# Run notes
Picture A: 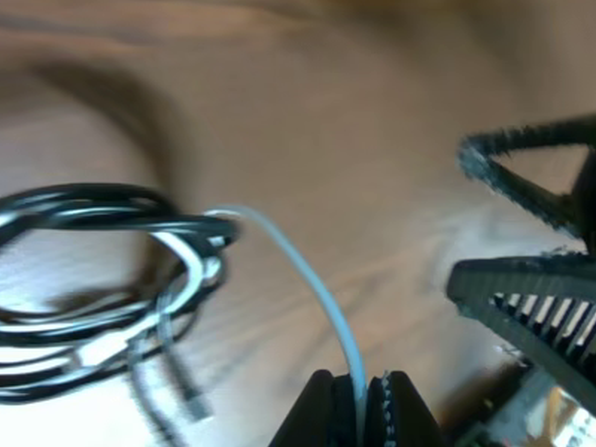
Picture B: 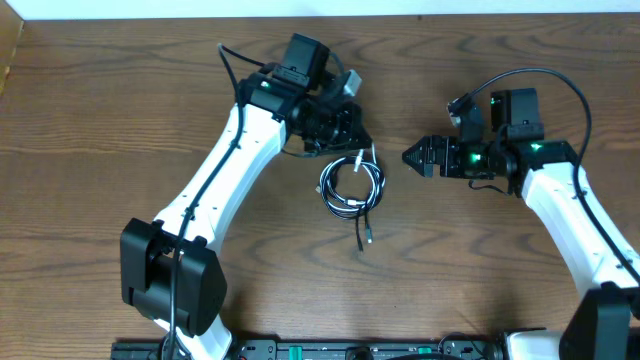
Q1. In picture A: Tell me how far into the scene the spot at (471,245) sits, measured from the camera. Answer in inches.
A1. 16.8

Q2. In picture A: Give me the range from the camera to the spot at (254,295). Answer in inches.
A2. 12.0

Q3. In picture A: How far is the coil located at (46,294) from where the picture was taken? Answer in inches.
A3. 9.4

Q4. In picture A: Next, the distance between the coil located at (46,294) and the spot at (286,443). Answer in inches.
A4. 8.2

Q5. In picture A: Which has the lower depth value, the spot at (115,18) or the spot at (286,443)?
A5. spot at (286,443)

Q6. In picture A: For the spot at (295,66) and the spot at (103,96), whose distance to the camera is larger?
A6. spot at (295,66)

